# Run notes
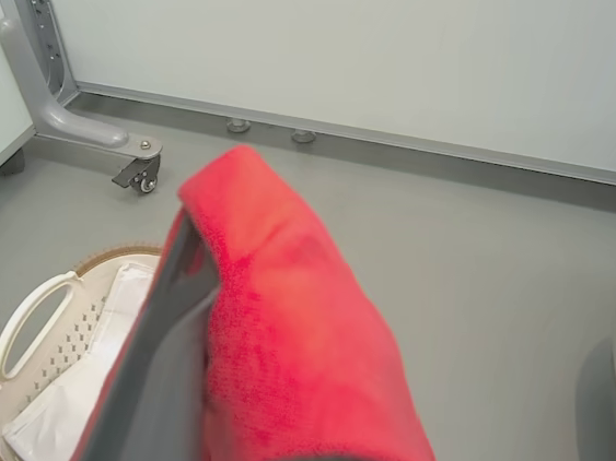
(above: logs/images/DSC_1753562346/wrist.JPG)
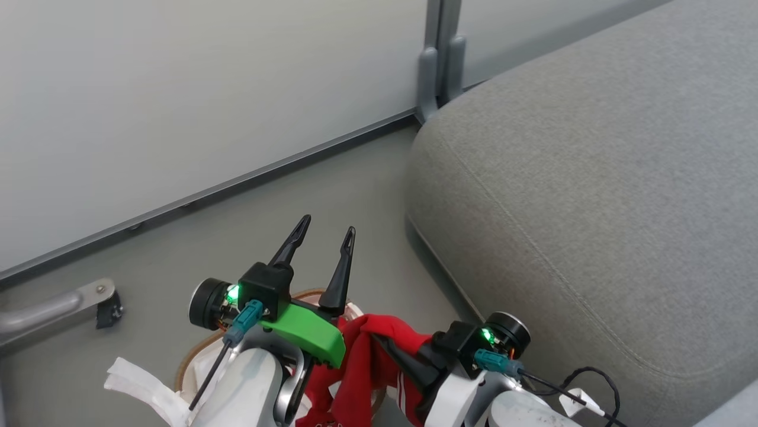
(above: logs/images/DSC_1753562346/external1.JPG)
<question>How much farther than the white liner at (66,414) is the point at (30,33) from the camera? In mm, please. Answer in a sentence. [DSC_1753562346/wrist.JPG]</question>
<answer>My estimate is 305 mm.</answer>
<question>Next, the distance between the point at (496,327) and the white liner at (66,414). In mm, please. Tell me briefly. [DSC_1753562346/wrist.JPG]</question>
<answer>Close to 450 mm.</answer>
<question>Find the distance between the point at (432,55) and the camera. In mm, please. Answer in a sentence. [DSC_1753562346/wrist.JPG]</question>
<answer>I'd estimate 651 mm.</answer>
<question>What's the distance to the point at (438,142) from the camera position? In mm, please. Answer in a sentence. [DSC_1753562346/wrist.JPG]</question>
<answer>It's 735 mm away.</answer>
